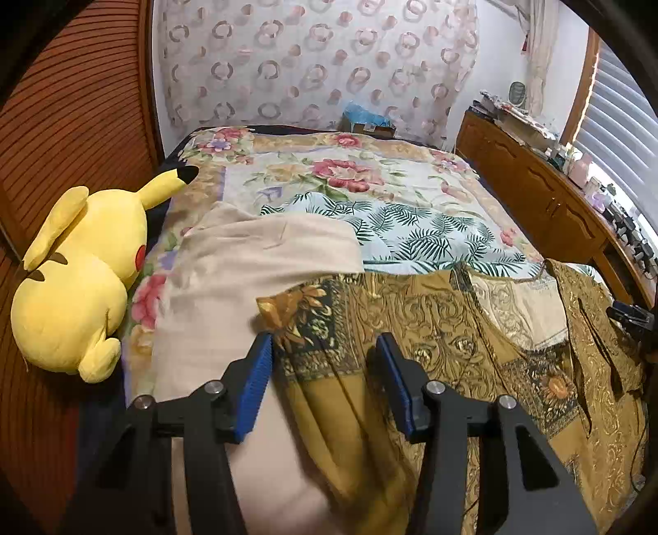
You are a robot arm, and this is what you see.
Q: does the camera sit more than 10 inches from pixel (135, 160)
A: yes
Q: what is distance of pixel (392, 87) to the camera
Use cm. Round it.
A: It's 140 centimeters away.
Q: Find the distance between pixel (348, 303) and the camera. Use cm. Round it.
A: Estimated at 14 centimeters.
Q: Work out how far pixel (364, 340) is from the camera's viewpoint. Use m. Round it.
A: Pixel (364, 340) sits about 0.13 meters away.
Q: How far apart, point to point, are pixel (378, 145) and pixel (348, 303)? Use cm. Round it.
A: Roughly 113 centimeters in a straight line.
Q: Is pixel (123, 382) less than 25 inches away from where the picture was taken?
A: yes
